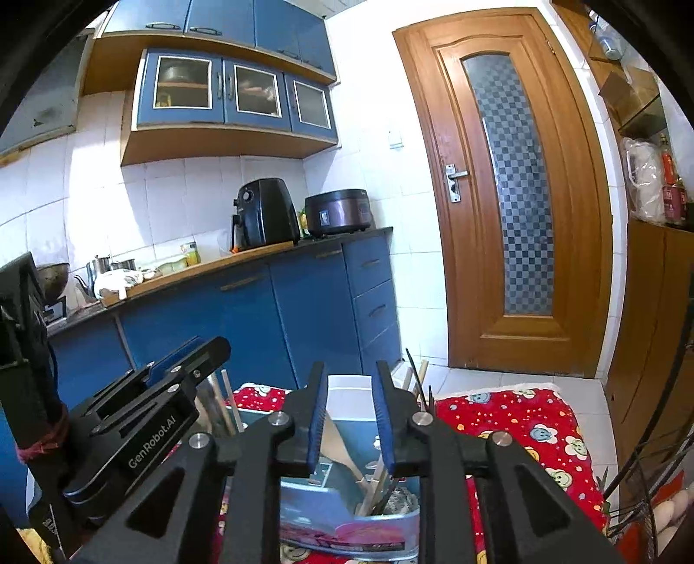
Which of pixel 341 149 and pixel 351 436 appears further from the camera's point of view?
pixel 341 149

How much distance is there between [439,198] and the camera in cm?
113.2

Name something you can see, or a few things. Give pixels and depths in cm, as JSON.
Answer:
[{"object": "red patterned cloth", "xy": [520, 421], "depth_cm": 26.8}, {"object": "wooden spoon", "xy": [341, 442], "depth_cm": 17.3}]

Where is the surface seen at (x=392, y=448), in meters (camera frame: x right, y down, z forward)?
(0.013, 0.044, 0.071)

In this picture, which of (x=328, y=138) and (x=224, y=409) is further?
(x=328, y=138)

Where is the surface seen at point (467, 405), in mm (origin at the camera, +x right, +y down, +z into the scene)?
(164, 144, 321)

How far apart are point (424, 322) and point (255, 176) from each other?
48.03 inches

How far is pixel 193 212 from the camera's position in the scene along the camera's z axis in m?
1.00

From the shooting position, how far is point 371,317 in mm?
1266

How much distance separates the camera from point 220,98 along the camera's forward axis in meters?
0.73

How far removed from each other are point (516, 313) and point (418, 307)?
53.5cm

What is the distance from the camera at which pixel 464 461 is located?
0.06 meters

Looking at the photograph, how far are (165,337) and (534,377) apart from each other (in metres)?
1.52

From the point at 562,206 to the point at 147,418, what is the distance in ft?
4.38

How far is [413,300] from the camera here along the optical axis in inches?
55.89

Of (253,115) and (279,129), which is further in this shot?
(279,129)

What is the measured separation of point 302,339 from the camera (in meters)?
0.90

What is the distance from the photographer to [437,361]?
144.9cm
